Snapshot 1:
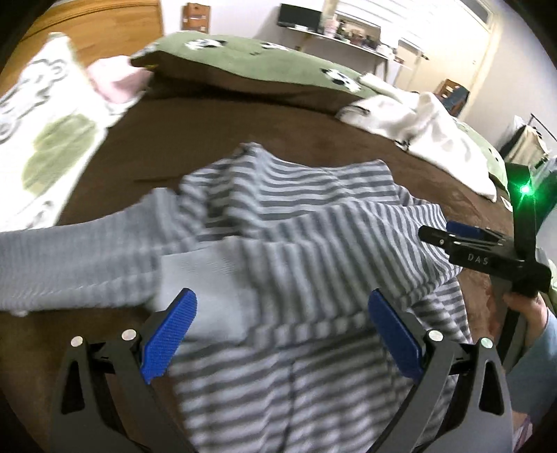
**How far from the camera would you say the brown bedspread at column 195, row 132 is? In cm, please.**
38.6cm.

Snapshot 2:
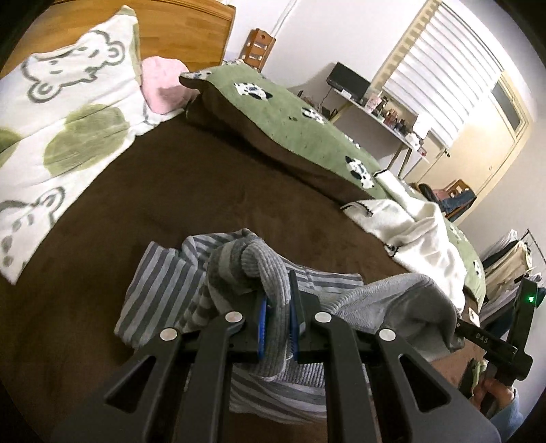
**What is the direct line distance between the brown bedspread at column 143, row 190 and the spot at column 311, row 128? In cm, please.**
50.2cm.

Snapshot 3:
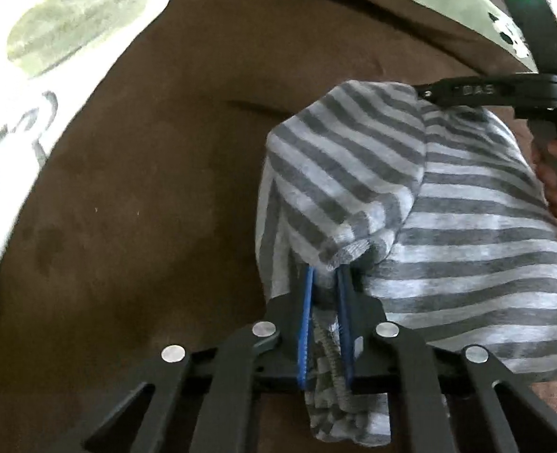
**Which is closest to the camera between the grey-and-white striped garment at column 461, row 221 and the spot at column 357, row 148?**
The grey-and-white striped garment at column 461, row 221.

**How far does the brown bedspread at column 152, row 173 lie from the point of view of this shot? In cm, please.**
20.5cm.

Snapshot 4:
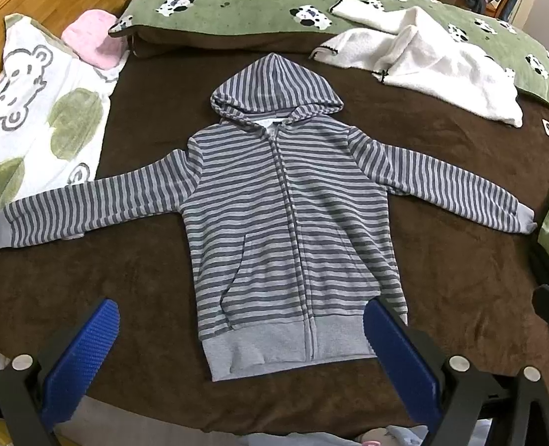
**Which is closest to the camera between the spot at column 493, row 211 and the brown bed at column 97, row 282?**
The brown bed at column 97, row 282.

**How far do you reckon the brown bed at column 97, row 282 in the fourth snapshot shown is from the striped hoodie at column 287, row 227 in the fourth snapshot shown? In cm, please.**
40.7cm.

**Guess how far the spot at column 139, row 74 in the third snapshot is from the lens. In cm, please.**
24.5cm.

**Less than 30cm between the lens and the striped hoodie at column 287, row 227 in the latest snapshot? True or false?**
False.

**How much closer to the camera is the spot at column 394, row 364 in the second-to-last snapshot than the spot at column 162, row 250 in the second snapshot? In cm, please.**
19.6cm.

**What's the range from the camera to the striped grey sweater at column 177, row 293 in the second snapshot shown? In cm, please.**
24.6cm.

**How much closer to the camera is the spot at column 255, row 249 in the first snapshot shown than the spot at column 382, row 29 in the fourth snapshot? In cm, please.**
53.0cm.

